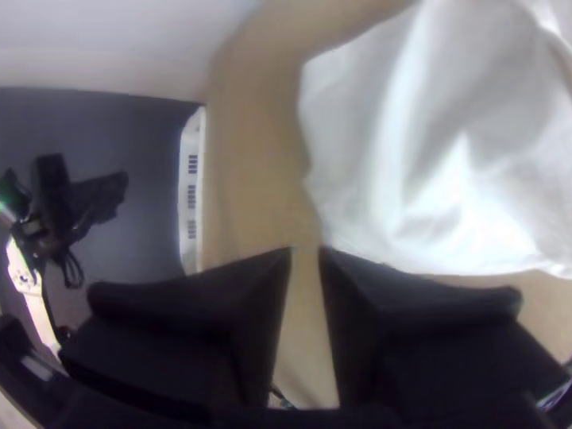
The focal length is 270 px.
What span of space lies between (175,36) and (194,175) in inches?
22.70

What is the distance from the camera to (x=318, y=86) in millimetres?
204

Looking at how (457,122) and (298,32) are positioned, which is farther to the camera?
(298,32)

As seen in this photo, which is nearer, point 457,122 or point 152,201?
point 457,122

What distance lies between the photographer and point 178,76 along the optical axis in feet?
3.40

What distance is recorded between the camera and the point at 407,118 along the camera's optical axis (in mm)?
132

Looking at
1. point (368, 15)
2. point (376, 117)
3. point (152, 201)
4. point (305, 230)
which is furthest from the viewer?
point (152, 201)

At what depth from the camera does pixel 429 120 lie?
0.12 metres

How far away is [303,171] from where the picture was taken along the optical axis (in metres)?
0.35

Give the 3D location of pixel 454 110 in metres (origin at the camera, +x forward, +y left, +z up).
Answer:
(0.105, -0.080, 0.048)

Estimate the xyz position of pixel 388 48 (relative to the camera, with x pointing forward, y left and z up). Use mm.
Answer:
(152, -69, 112)

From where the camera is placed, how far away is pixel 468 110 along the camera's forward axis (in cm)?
9.8

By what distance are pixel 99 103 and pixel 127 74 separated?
313 millimetres

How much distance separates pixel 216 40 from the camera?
0.75 m

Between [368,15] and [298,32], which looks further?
[298,32]

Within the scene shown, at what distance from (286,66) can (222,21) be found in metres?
0.47

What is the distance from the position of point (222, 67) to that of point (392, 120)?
2.096 feet

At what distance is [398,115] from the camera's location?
135 millimetres

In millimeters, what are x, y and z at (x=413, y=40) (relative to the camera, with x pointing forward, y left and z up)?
(125, -75, 102)

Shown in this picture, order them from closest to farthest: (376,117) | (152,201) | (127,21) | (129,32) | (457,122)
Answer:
(457,122) → (376,117) → (127,21) → (129,32) → (152,201)

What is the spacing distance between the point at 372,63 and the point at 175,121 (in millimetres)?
1375

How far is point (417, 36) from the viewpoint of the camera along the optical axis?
0.12 meters

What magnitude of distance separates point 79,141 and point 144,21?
0.83 meters
